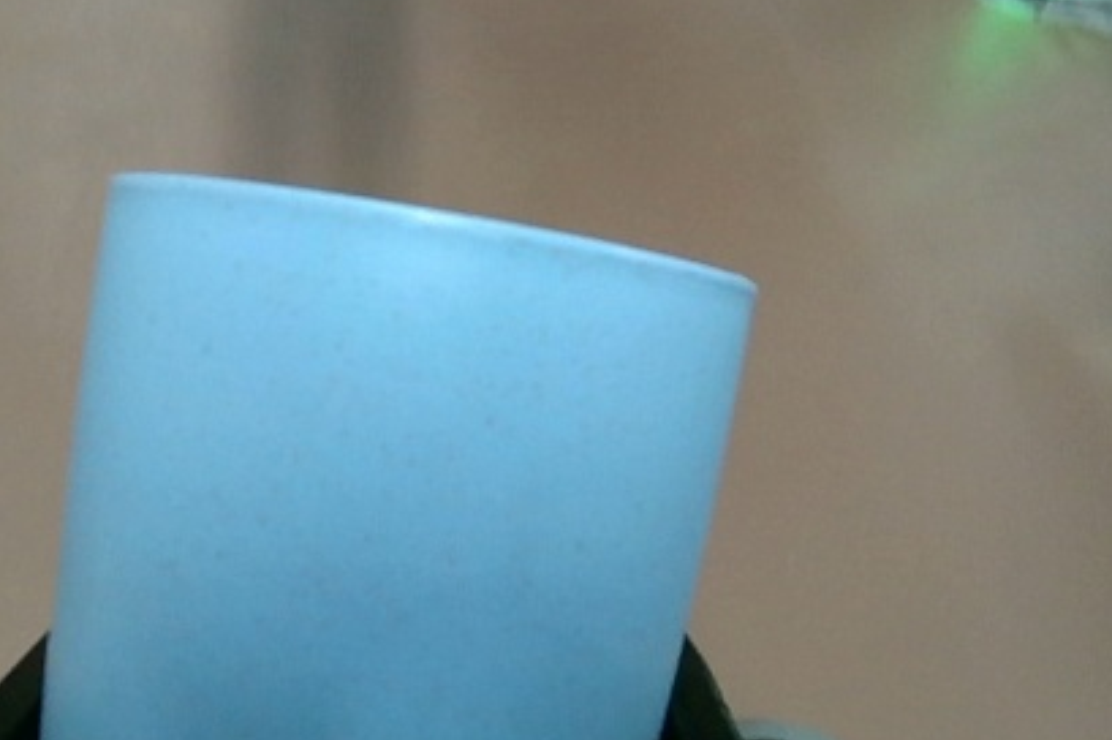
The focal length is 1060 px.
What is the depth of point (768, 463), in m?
0.512
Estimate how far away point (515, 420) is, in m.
0.096
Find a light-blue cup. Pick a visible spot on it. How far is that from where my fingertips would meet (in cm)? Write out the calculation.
Where the fingertips would meet: pixel (371, 639), depth ≈ 16.4 cm
Light-blue cup: pixel (395, 447), depth ≈ 9.5 cm
Forward = object depth − fingertip depth = 9.5 − 16.4 = -6.9 cm
Right of the fingertips ≈ 0.7 cm
Down from the fingertips ≈ -4.4 cm
Distance = √(forward² + right² + down²) = √((-6.9)² + 0.7² + (-4.4)²) = 8.2 cm
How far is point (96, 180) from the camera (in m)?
0.520
